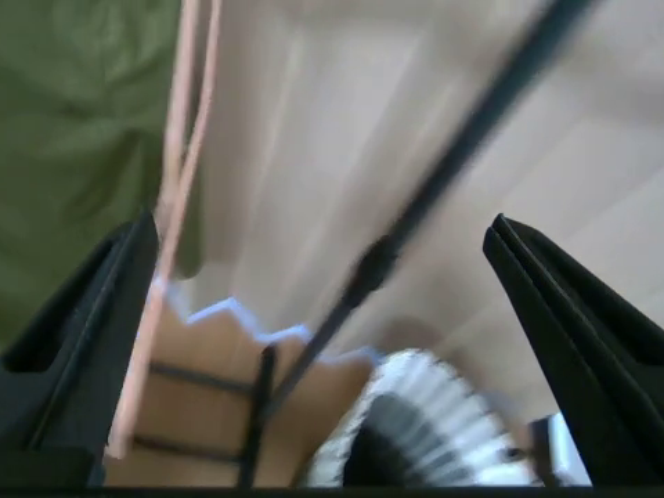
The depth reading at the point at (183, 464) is 93.1 cm.
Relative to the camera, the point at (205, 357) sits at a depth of 104.7 cm.
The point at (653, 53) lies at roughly 50.1 cm from the camera.
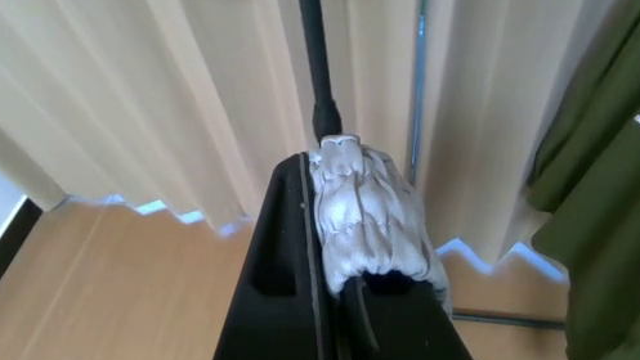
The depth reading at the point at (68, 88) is 95.6 cm.
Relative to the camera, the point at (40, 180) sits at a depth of 142.3 cm.
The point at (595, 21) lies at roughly 57.9 cm from the camera.
